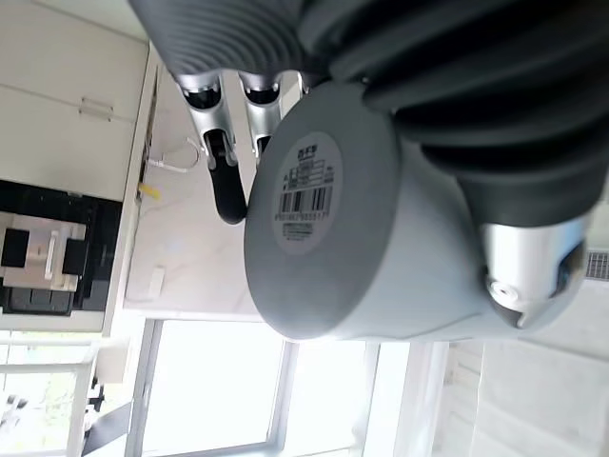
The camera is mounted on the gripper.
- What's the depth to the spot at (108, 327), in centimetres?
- 141.4 centimetres.
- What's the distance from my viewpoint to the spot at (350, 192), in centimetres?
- 7.4 centimetres.
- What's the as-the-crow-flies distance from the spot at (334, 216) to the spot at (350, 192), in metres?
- 0.008 metres.
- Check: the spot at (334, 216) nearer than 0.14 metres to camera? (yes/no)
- Yes.
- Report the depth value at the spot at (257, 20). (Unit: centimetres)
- 6.0 centimetres.
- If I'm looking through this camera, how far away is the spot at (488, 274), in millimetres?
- 77 millimetres.
